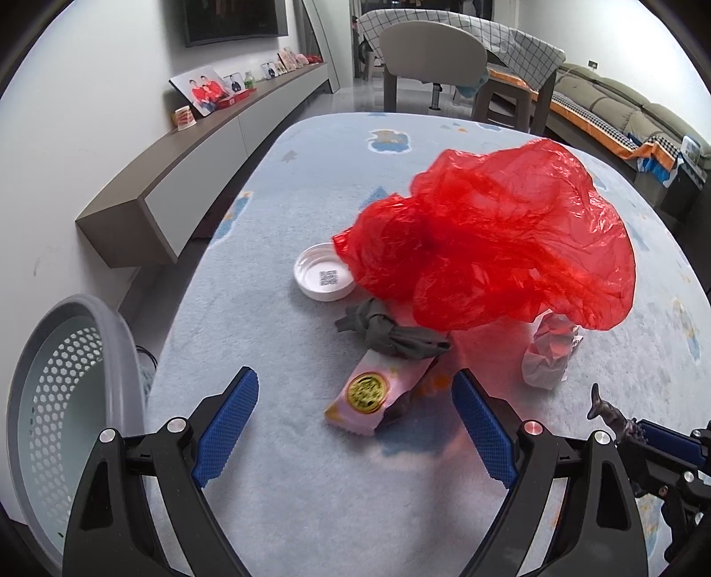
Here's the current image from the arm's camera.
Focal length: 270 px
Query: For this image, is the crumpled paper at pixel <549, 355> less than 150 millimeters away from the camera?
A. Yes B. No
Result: A.
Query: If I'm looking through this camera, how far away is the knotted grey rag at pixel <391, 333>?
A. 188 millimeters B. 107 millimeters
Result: B.
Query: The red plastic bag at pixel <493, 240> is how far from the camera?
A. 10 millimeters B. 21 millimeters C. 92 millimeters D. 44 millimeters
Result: C.
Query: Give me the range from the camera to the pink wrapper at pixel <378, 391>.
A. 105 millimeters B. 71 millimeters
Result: A.
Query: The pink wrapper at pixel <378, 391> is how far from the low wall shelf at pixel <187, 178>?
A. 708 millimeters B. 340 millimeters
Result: A.
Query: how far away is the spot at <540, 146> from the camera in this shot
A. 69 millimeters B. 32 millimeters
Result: A.
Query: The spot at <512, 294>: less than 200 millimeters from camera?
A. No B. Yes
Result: B.
